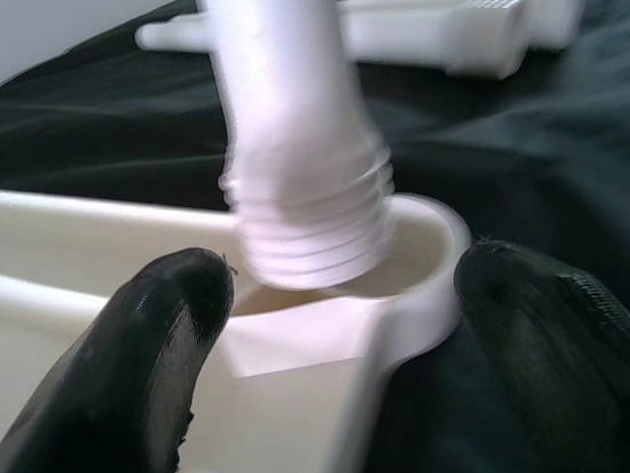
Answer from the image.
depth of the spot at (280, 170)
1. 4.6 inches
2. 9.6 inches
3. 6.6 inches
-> 1. 4.6 inches
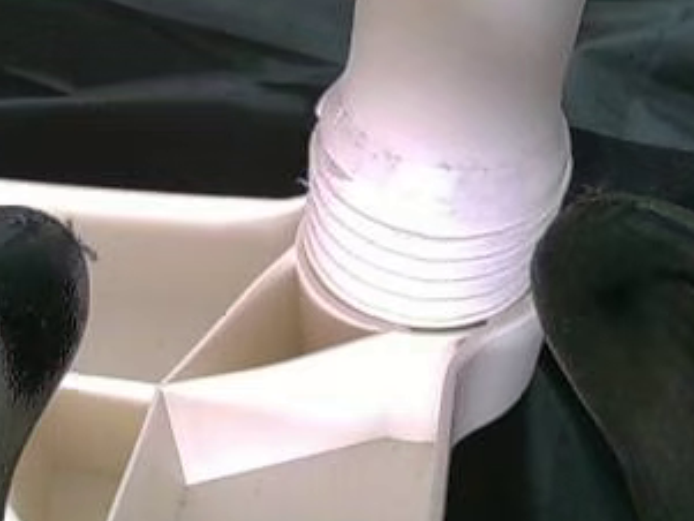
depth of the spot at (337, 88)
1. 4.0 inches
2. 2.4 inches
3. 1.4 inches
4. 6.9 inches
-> 4. 6.9 inches
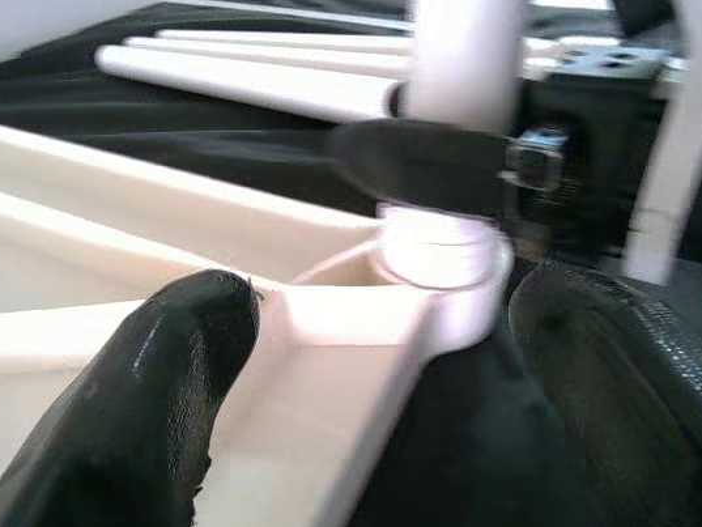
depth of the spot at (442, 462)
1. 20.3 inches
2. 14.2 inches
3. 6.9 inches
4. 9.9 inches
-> 3. 6.9 inches
